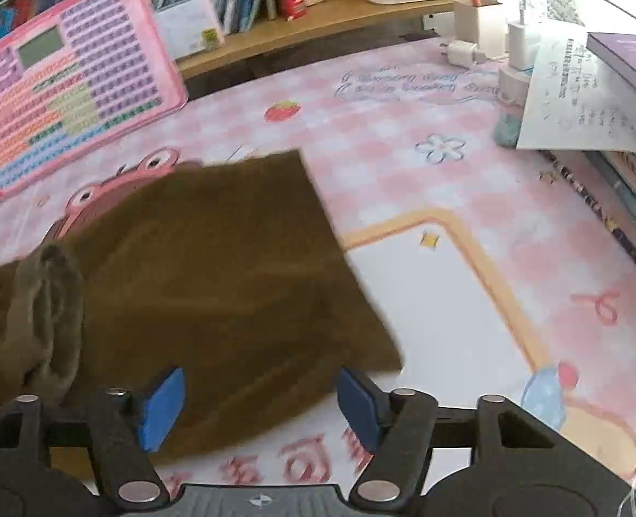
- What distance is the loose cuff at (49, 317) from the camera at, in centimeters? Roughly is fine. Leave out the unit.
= 22
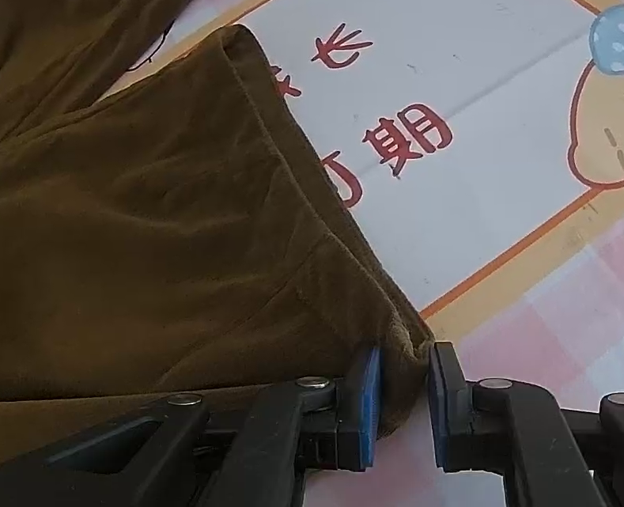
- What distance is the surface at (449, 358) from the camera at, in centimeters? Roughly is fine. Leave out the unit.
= 12
